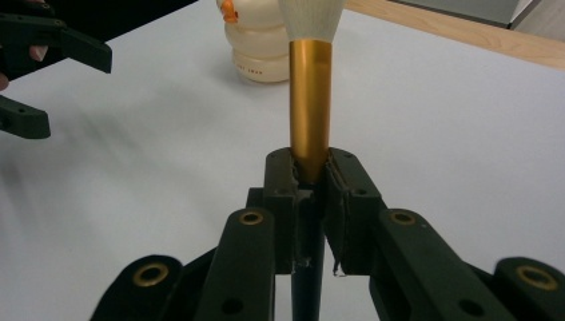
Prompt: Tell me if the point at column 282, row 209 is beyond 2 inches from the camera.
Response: Yep.

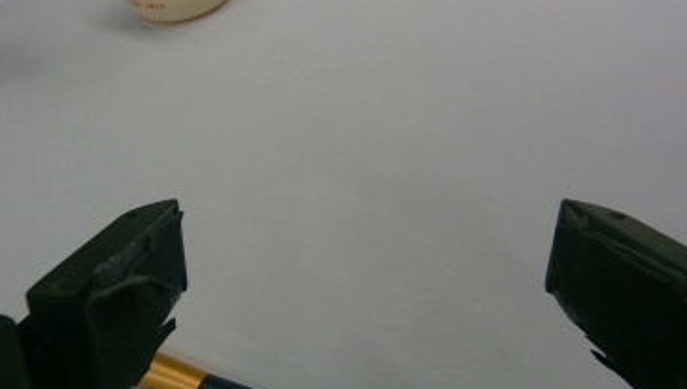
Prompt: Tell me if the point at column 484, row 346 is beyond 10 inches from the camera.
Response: Nope.

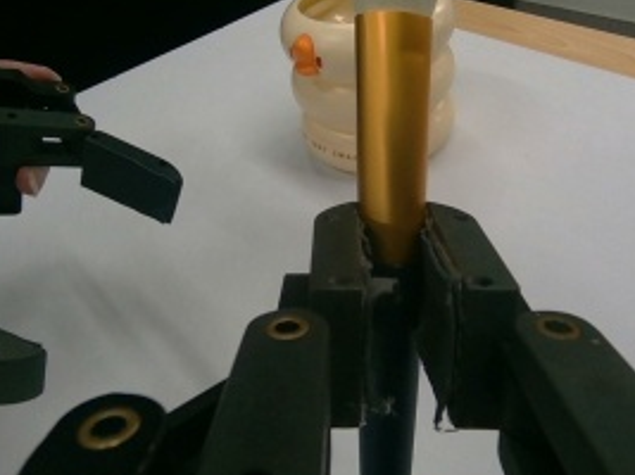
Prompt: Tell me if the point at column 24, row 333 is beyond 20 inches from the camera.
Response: Nope.

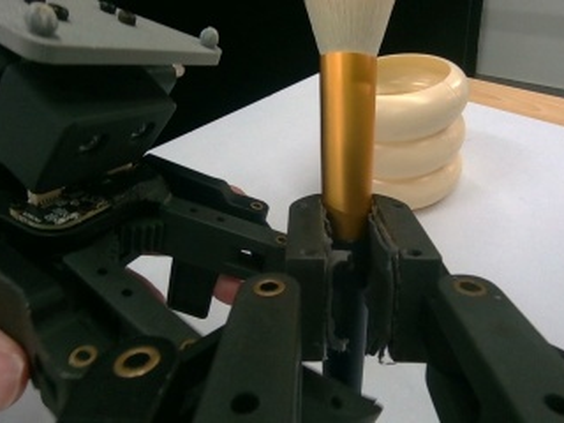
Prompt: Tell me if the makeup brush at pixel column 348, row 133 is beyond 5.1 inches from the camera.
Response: Nope.

